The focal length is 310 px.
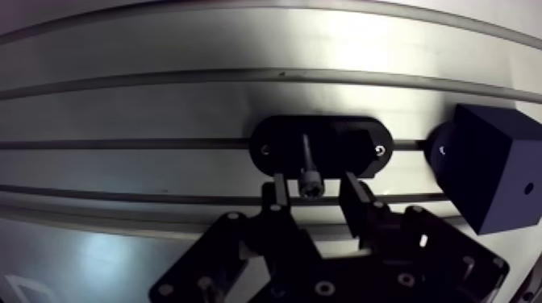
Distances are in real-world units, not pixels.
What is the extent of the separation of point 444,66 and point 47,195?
364 mm

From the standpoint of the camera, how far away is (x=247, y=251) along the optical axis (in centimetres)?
12.8

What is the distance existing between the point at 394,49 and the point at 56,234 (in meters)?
0.338

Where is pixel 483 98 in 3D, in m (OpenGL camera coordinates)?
(0.182, 0.046, -0.200)

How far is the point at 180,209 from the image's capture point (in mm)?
249

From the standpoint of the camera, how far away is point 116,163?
23.1 cm

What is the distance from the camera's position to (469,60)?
18.7 centimetres

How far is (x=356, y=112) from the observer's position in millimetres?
210

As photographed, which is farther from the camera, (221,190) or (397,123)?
(221,190)

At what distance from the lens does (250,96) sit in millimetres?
207

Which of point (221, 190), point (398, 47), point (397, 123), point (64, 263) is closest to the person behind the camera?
point (398, 47)

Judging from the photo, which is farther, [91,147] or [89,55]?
[91,147]

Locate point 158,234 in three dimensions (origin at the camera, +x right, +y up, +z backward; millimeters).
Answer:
(-86, -68, -248)

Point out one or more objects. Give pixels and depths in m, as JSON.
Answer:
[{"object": "black oval holder", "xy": [360, 147], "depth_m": 0.204}, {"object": "aluminium table", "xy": [161, 105], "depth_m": 0.210}, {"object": "dark blue cube", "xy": [484, 165], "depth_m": 0.170}]

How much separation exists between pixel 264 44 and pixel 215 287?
15.0 cm

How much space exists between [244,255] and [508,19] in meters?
0.259

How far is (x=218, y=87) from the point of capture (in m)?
0.204

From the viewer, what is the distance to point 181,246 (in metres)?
0.252
